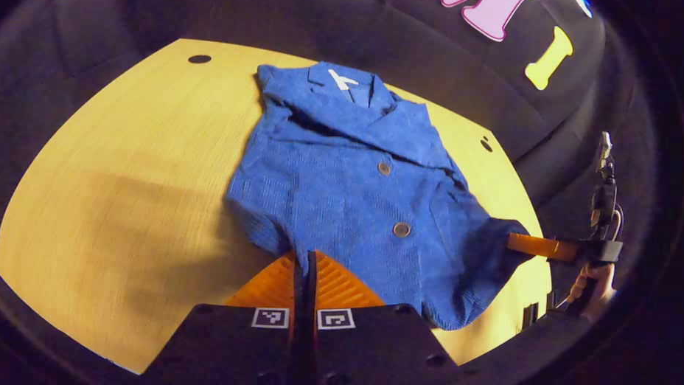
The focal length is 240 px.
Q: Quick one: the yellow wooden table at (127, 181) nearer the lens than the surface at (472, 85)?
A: yes
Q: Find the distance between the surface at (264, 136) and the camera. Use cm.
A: 27.4 centimetres
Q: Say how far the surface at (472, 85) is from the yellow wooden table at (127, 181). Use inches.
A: 29.9 inches
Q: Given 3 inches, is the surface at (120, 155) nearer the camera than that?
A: no
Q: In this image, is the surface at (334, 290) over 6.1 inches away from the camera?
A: no
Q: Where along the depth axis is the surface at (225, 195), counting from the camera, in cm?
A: 22.9 centimetres
